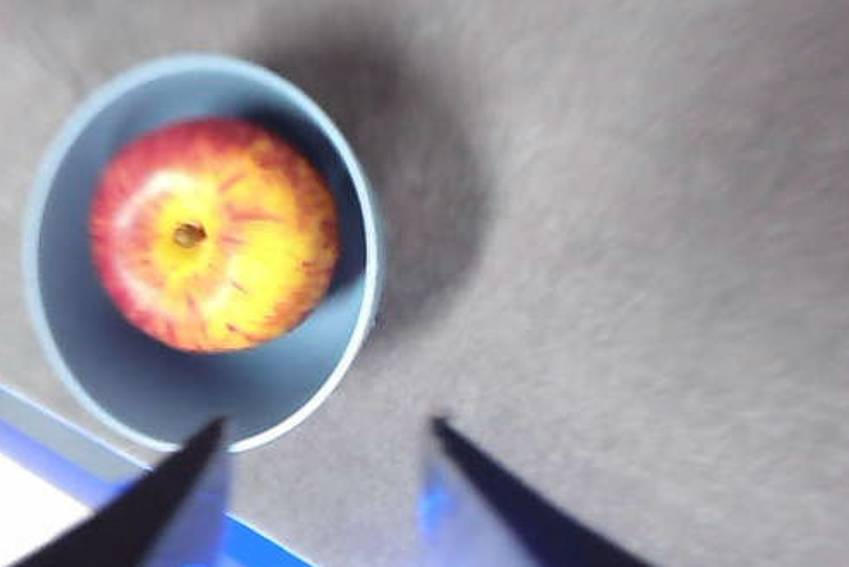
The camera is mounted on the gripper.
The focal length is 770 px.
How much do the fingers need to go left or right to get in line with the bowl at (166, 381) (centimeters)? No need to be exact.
6 left
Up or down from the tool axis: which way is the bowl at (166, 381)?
down
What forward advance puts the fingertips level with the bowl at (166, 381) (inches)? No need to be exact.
5
